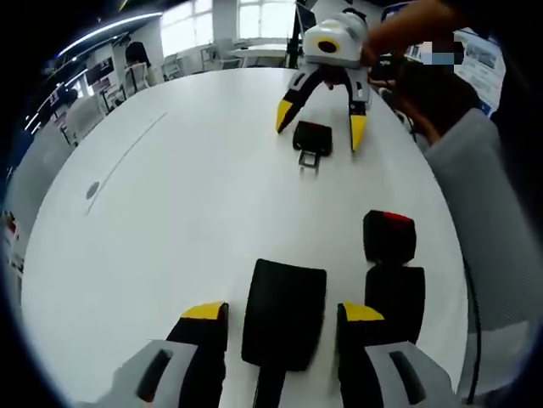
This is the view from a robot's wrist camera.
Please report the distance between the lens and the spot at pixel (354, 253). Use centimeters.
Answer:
15.6
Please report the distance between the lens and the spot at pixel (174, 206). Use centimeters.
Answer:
17.7
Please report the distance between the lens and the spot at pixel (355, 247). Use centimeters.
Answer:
16.0
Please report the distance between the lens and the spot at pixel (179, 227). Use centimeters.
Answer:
16.4
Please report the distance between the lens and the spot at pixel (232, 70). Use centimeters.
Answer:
52.8
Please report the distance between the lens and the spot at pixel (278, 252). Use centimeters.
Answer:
15.6
